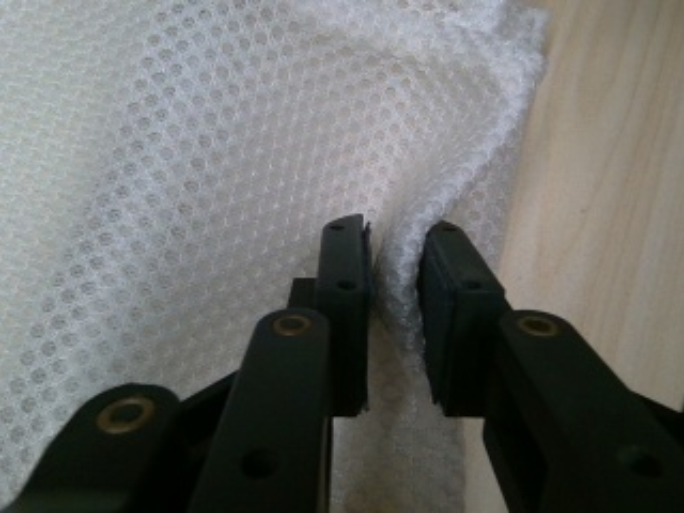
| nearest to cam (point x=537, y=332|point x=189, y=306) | point x=537, y=332 |
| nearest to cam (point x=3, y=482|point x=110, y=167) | point x=3, y=482 |
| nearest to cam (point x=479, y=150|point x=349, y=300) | point x=349, y=300 |
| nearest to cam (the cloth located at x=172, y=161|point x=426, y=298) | point x=426, y=298 |
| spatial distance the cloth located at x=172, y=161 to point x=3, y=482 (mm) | 79 |
